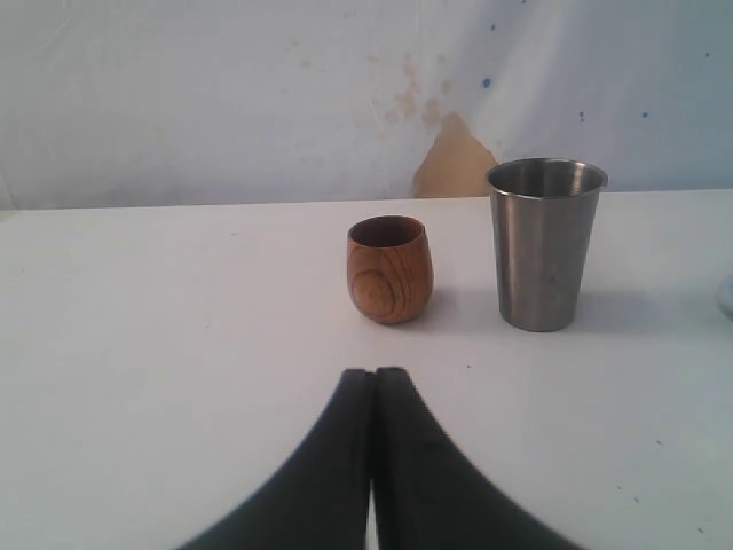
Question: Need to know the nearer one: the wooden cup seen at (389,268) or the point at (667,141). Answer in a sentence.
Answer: The wooden cup seen at (389,268) is closer to the camera.

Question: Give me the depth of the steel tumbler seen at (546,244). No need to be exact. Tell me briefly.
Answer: 41 centimeters.

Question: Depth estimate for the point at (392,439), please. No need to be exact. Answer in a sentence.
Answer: It's about 9 centimeters away.

